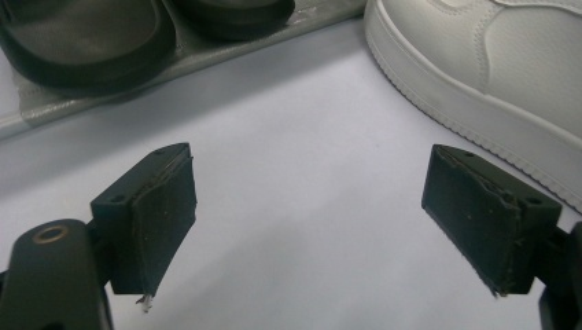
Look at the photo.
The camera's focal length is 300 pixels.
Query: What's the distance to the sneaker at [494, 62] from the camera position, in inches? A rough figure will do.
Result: 6 inches
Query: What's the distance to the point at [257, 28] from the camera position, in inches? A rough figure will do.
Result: 8 inches
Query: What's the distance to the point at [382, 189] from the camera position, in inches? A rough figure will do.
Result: 7 inches
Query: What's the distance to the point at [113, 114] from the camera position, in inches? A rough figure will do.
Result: 7 inches
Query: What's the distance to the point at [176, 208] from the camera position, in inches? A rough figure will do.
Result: 3 inches
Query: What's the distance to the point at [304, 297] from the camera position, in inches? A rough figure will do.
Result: 5 inches
